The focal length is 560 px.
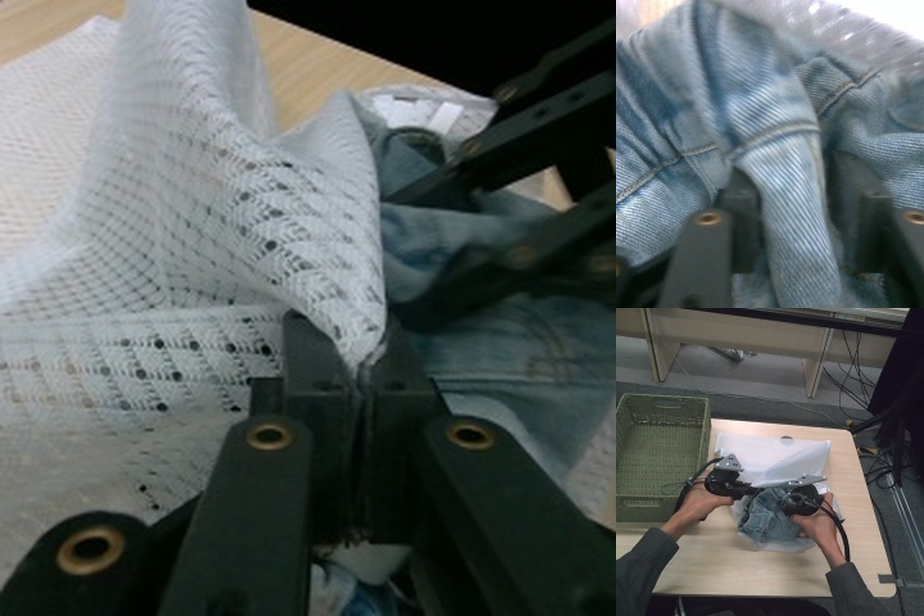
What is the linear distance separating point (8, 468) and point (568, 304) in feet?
0.54

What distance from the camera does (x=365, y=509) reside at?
7.9cm

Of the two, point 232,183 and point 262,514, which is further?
point 232,183

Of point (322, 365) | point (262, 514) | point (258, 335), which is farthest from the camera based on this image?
point (258, 335)

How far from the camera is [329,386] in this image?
0.258ft

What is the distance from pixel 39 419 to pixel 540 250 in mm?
139

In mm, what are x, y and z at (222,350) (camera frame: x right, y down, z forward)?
(-17, 8, 108)

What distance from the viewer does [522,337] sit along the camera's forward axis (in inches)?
7.15

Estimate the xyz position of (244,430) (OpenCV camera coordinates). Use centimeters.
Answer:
(-0.8, 1.6, 7.1)

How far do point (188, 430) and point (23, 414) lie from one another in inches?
1.55

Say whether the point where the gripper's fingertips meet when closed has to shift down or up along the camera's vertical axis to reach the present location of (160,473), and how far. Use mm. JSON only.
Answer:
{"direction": "down", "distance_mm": 30}

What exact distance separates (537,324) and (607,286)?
0.087 ft

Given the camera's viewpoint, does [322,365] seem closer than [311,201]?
Yes

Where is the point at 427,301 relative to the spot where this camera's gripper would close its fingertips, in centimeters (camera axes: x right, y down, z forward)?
(3.2, -1.0, 6.5)

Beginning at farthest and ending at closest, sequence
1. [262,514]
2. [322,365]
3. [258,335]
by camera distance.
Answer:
[258,335] > [322,365] > [262,514]

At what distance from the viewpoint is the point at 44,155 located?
0.32 m

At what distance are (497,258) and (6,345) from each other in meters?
0.13

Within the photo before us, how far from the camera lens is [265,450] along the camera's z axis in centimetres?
6.7

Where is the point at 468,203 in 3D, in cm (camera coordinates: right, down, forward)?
(5.5, -3.6, 19.5)

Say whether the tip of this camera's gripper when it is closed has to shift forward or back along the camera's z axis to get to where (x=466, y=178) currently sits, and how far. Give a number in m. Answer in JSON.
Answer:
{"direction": "forward", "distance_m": 0.077}

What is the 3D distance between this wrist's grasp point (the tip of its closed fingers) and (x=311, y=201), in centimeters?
3.0

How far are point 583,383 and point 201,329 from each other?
0.13m

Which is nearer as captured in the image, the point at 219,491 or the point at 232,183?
the point at 219,491

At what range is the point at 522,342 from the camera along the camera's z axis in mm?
181

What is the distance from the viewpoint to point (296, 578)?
0.05 metres

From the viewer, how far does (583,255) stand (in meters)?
0.16

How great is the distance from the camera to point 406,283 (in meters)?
0.18
